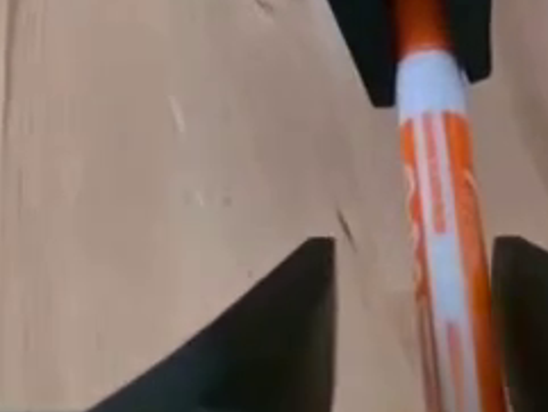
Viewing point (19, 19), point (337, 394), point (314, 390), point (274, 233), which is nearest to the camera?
point (314, 390)

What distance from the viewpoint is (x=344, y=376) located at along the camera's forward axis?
0.154 m

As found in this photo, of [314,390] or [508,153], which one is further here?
[508,153]

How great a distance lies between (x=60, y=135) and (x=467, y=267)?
143mm

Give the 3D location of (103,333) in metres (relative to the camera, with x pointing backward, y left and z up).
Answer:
(-0.175, 0.038, -0.029)

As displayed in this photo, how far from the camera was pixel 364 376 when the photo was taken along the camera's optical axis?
152mm

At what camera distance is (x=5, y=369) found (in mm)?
178

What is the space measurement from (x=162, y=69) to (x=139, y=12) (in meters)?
0.025

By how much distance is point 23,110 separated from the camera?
0.215 metres

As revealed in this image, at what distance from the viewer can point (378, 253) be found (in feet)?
0.536

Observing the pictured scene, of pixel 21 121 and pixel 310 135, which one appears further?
pixel 21 121

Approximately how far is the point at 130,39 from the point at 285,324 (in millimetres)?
156

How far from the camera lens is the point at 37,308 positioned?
0.183 m

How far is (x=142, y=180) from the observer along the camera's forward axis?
191 millimetres

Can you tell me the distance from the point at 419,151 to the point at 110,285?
101 mm

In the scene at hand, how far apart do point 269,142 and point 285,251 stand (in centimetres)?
3.0

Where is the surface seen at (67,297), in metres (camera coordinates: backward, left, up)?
(-0.182, 0.048, -0.021)

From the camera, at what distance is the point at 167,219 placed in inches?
7.23

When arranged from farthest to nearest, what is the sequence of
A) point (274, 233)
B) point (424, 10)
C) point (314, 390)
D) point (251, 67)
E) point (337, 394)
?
point (251, 67), point (274, 233), point (337, 394), point (424, 10), point (314, 390)

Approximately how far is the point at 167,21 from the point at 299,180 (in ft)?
0.232

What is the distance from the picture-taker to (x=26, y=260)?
19.0 cm

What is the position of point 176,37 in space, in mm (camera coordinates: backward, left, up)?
(-211, 27, 48)
